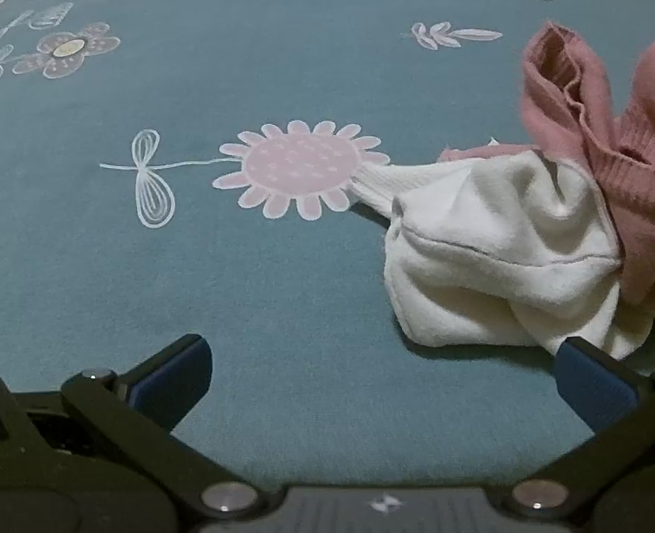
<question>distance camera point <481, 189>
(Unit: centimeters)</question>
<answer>Estimated at 28.4cm.</answer>
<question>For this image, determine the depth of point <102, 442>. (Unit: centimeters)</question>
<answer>7.9cm from the camera.</answer>
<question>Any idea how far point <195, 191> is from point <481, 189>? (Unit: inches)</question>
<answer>roughly 9.3in</answer>
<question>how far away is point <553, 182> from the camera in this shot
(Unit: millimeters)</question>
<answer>That's 273mm.</answer>
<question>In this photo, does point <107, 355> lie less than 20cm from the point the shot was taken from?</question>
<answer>no</answer>
